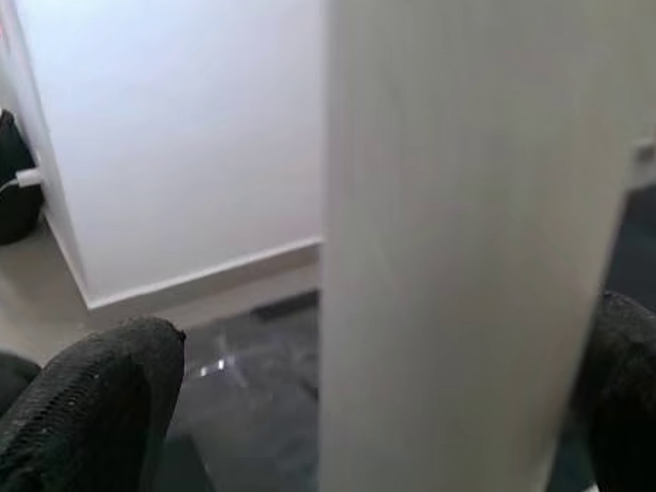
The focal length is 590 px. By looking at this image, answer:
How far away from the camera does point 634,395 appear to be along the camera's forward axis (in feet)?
0.24

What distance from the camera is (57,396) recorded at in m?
0.07

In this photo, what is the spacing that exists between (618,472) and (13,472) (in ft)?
0.24

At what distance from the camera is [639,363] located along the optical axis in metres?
0.07

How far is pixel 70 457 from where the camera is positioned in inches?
2.46

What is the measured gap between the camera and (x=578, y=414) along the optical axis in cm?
7.8

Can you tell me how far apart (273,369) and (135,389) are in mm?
194

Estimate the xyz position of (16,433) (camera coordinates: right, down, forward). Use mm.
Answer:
(-33, 20, 61)

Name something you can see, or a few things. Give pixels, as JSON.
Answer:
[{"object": "white leg", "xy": [492, 272]}]

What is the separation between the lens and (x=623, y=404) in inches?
2.96

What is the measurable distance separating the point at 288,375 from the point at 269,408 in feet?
0.07

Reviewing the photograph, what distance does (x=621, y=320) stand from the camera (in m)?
0.08

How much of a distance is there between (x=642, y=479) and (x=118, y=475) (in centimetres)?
6.5

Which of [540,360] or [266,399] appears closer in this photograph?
[540,360]

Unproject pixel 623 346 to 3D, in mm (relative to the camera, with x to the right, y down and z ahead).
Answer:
(38, 13, 77)

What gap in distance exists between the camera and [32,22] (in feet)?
3.24
